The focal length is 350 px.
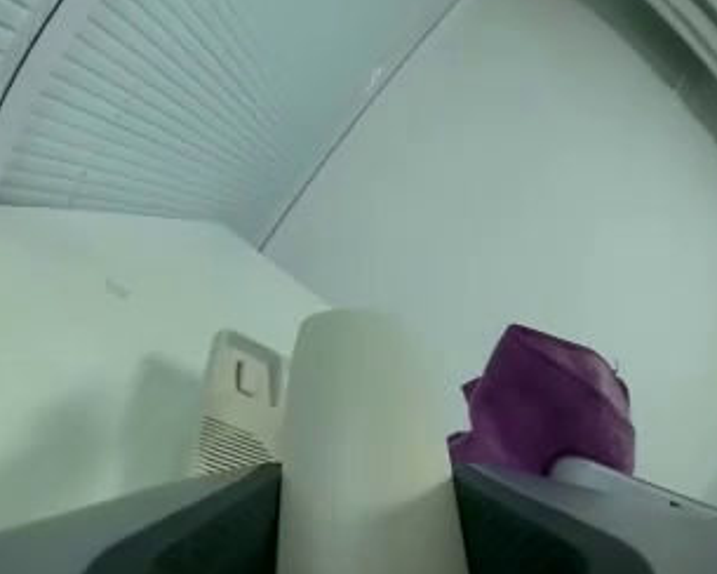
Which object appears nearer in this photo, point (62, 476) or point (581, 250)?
point (62, 476)

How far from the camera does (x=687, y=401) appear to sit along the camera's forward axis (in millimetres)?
1532

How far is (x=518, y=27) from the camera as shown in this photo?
127.9cm

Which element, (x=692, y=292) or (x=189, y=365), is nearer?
(x=189, y=365)

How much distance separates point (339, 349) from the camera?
0.123m

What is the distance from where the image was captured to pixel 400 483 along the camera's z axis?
9.7cm

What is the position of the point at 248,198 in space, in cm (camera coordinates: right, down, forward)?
(-30.8, -24.6, 95.8)

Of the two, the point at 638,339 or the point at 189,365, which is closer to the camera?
the point at 189,365

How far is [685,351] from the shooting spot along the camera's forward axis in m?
1.493

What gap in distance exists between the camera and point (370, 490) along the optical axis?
95mm

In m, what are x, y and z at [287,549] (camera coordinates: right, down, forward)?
(-0.021, 0.077, 0.090)

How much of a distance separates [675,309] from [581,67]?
50.63 inches

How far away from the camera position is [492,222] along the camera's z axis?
132.8 cm

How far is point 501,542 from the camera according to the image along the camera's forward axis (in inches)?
2.95

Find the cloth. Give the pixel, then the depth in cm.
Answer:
(551, 401), 15.9 cm

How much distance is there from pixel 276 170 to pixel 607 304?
58.87 inches

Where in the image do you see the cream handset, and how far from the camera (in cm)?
(363, 516), 9.1 cm

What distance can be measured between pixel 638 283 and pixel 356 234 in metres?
1.345

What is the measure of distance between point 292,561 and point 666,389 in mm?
2246
